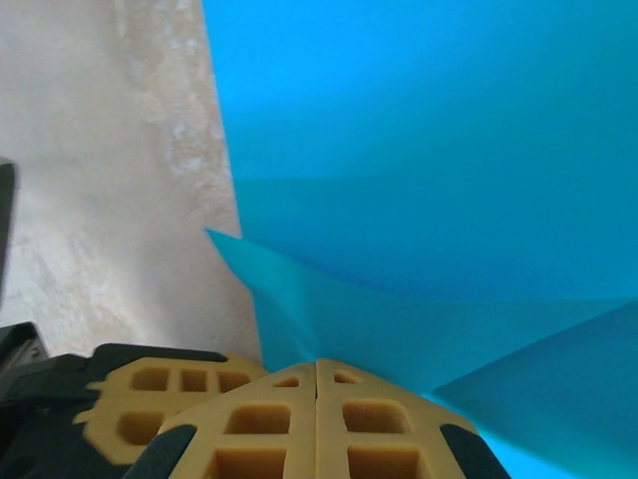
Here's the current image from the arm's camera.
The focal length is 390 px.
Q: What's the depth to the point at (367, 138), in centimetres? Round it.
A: Maybe 8 centimetres.
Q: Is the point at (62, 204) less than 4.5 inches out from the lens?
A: no
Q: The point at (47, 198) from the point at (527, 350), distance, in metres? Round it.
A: ~0.24 metres
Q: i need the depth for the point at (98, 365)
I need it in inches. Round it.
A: I'd estimate 4 inches.
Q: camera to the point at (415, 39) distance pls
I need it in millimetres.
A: Somewhere near 68 millimetres.
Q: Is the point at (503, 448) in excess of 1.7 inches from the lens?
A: yes
